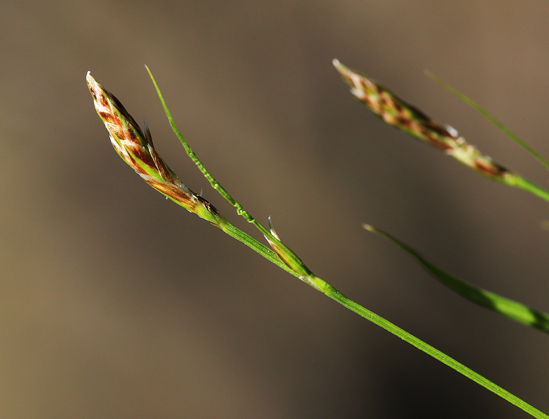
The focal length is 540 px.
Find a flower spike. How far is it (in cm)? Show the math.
Location: (146, 154)
Edge pixels: (86, 76), (219, 226)
Span in pixels = √((219 - 86)² + (226 - 76)²) = 200 px
True span ≈ 1.3 cm
Distance = focal length × true span / span in pixels = 540 × 1.3 / 200 = 3.5 cm
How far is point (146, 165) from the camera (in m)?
0.03
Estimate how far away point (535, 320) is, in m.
0.04
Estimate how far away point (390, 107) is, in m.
0.04
